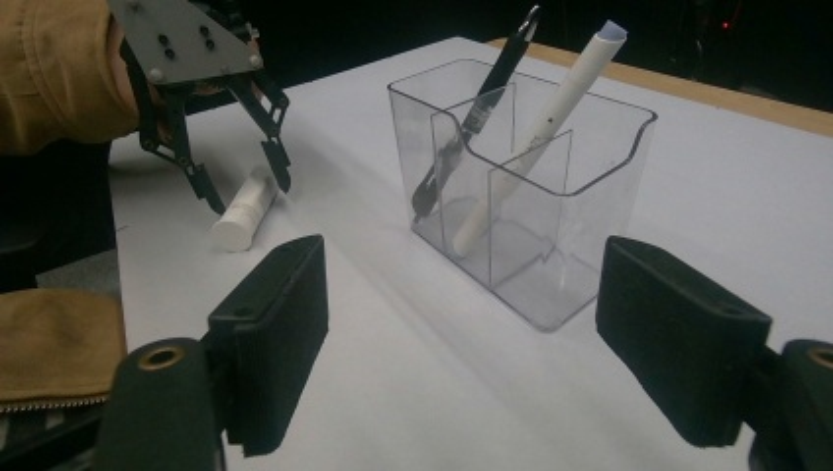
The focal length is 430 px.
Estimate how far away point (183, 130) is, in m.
0.291
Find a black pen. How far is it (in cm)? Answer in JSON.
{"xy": [423, 201], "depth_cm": 26.3}
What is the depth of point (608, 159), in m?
0.211
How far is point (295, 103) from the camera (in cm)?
51.6
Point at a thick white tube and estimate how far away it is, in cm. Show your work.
Position in the image: (234, 228)
Edge pixels: (232, 202), (260, 221)
Apparent span = √((260 − 232)² + (221 − 202)²) = 34 px
True span ≈ 2.3 cm
Distance = focal length × true span / apparent span = 430 × 2.3 / 34 = 29.1 cm
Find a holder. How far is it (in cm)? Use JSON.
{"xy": [533, 260], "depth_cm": 20.0}
